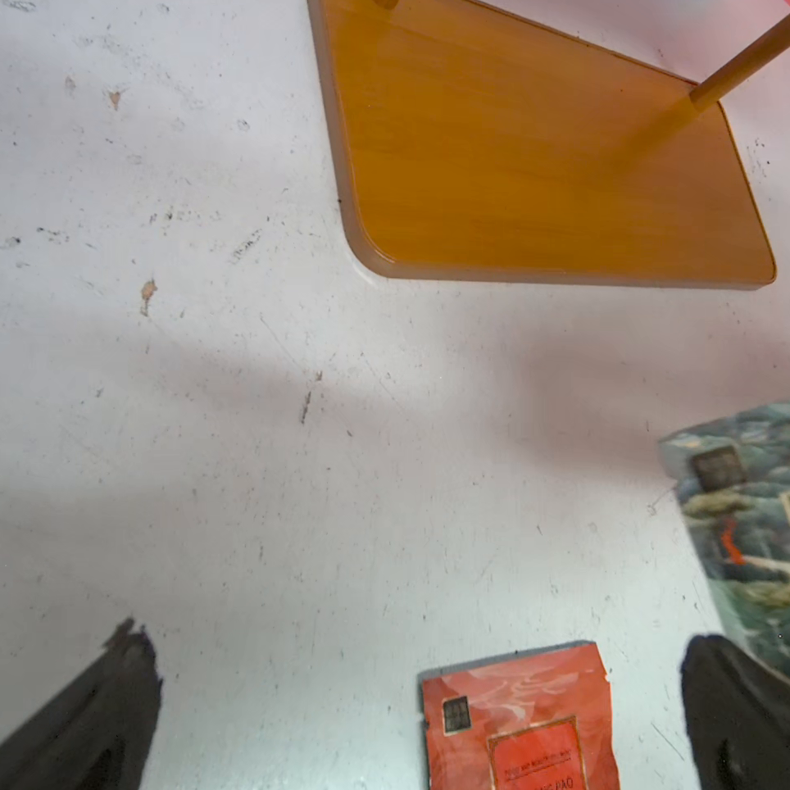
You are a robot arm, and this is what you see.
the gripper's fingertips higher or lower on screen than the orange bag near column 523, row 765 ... higher
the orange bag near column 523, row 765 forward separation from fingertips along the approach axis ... 4 centimeters
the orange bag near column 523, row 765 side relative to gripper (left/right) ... right
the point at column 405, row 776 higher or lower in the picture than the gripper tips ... lower
